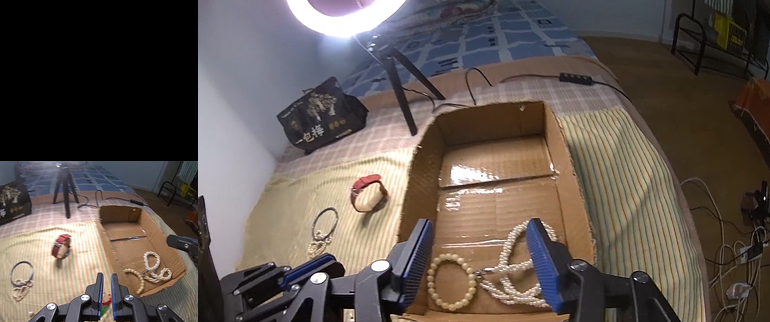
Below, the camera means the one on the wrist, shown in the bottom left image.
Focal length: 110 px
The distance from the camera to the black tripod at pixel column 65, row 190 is 32.5 cm.
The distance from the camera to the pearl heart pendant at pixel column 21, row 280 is 19.3 cm.
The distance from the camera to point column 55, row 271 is 22.6 cm.
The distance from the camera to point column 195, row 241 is 9.2 cm.
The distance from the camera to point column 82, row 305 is 6.8 cm.
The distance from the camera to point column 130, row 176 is 156.3 cm.
